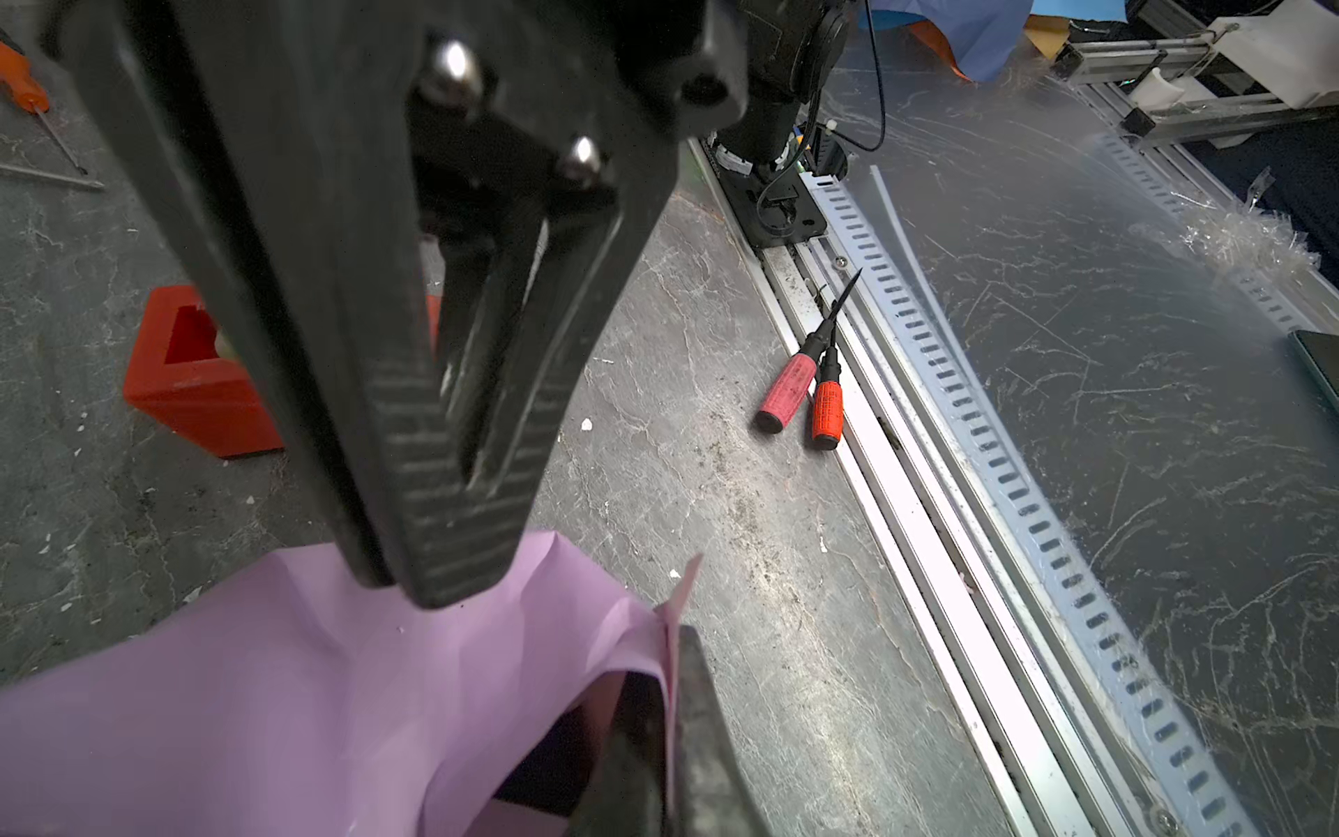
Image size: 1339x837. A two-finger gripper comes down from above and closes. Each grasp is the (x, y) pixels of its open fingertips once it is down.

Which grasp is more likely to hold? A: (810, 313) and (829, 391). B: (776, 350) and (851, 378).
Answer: B

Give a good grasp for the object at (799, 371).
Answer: [[789, 333], [849, 356]]

